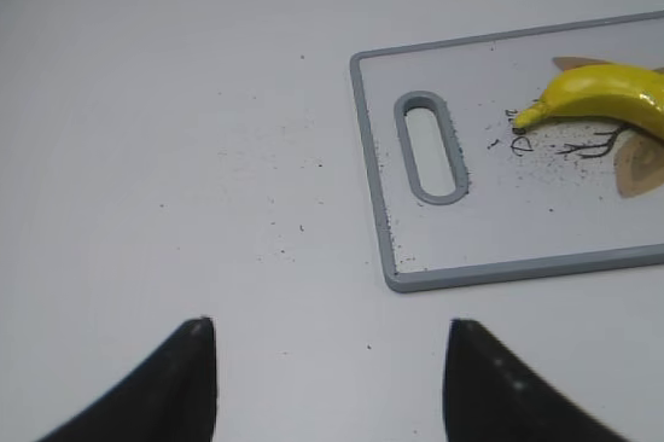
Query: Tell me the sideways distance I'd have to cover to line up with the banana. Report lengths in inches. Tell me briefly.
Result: Probably 8.5 in right.
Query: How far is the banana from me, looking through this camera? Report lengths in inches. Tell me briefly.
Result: Roughly 15.6 in.
